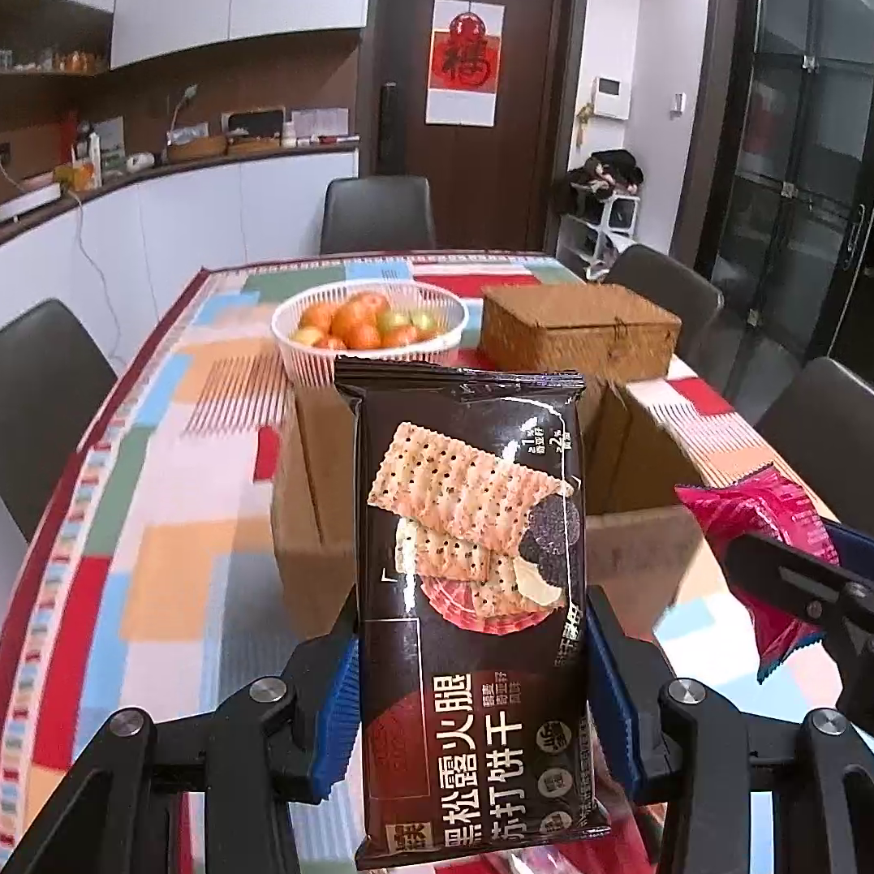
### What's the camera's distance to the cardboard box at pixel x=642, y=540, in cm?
24 centimetres

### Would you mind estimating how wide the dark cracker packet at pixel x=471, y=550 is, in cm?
5 centimetres

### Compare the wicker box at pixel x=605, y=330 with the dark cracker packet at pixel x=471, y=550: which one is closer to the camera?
The dark cracker packet

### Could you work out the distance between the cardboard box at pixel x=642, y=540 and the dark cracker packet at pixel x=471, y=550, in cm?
17 centimetres

